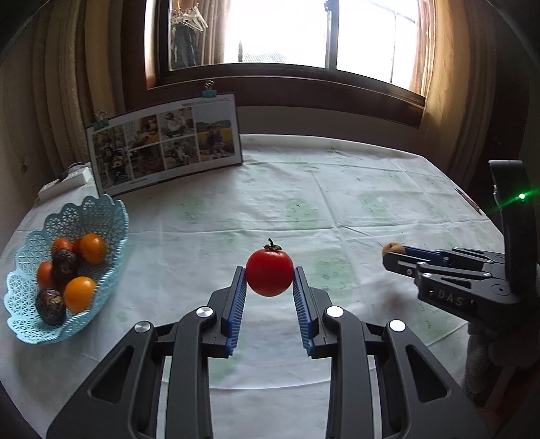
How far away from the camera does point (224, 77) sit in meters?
0.592

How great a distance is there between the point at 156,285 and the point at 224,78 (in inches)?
27.40

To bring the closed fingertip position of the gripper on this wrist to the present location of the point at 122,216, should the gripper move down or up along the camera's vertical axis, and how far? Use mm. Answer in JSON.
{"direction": "up", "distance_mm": 40}

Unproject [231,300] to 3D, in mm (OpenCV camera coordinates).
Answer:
(-16, 35, 86)

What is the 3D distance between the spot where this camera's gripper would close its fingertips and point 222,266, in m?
0.089

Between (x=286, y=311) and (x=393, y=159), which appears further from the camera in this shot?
(x=393, y=159)

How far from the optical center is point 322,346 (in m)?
0.062

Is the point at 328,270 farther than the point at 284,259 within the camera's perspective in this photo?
Yes

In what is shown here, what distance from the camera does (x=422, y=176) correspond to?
0.408m

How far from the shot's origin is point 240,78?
59.4 centimetres

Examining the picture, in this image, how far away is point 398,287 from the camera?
0.184 meters

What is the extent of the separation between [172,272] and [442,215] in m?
0.441

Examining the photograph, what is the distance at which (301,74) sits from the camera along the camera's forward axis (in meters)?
0.670

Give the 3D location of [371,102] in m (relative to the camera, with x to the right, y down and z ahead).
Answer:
(0.411, -0.474, 0.654)

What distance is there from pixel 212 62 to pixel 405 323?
3.505ft

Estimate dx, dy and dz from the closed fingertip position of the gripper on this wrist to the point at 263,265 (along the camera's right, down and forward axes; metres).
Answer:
(-0.002, -0.011, -0.020)

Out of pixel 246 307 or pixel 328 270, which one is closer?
pixel 246 307

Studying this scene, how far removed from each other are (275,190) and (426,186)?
35.6cm

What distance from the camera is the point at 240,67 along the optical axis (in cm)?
64.5

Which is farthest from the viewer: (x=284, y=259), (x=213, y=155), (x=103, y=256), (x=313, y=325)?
(x=213, y=155)

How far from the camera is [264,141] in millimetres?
449

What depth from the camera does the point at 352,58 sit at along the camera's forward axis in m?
0.635

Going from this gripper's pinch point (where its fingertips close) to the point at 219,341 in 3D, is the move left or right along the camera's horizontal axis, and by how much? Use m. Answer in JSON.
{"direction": "left", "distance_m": 0.017}

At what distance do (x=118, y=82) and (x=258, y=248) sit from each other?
2.756 feet

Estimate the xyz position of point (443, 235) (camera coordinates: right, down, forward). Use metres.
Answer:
(0.286, 0.022, 0.247)

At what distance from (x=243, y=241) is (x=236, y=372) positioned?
142 mm

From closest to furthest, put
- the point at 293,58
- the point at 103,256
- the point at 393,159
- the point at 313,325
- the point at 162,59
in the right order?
1. the point at 313,325
2. the point at 103,256
3. the point at 393,159
4. the point at 162,59
5. the point at 293,58
